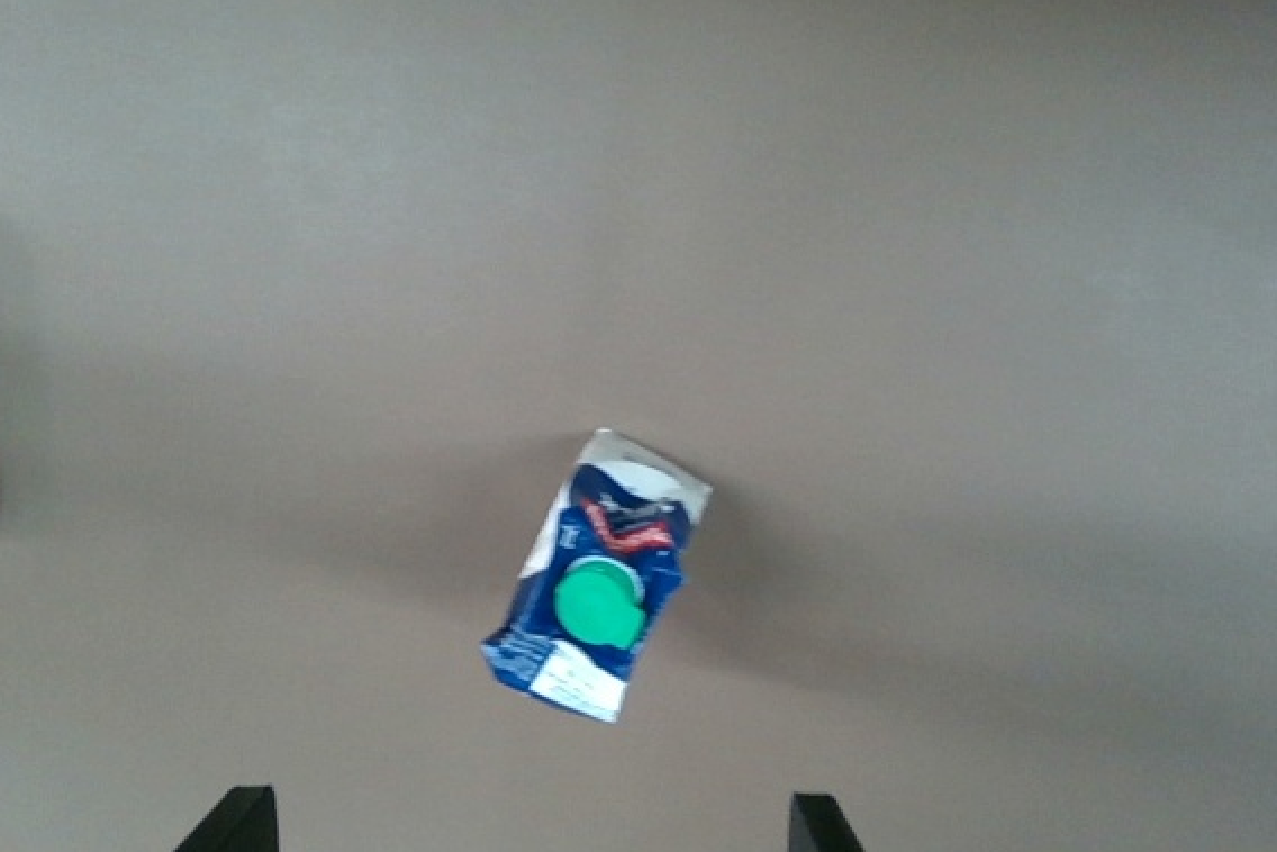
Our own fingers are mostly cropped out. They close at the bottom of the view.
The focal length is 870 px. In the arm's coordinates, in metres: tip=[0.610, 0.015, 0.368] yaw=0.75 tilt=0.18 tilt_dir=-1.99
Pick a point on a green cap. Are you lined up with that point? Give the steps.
Green cap: at (596, 596)
Spot straight below the gripper: (647, 559)
Gap right in the picture: about -0.018 m
Gap up in the picture: about -0.011 m
Picture right, in the arm's axes = (cos(yaw), sin(yaw)) = (cos(0.75), sin(0.75)) = (0.732, 0.682)
Picture up, in the arm's axes = (-sin(yaw), cos(yaw)) = (-0.682, 0.732)
Move = gap right * picture right + gap up * picture up = -0.018 * (0.732, 0.682) + (-0.011) * (-0.682, 0.732) = (-0.006, -0.020) m
Goal = tip + move = (0.610, 0.015) + (-0.006, -0.020) = (0.604, -0.005) m
Length of the move = sqrt((-0.006)^2 + (-0.020)^2) = 0.021 m
Lined up (within 0.02 m)? 0.021 >= 0.02, so no
